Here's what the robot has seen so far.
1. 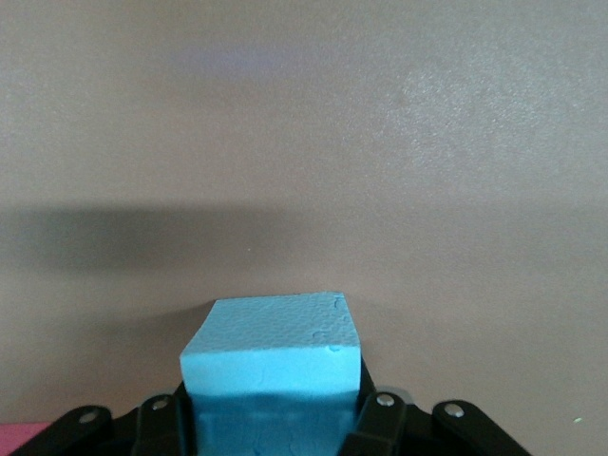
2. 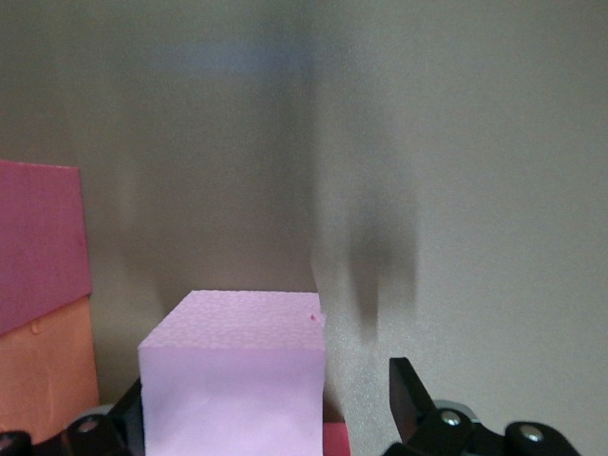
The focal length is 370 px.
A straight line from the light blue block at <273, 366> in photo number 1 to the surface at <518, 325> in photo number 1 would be 5.1 inches long.
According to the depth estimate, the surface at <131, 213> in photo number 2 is 6.8 inches from the camera.
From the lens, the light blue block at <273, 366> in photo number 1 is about 4.6 inches away.
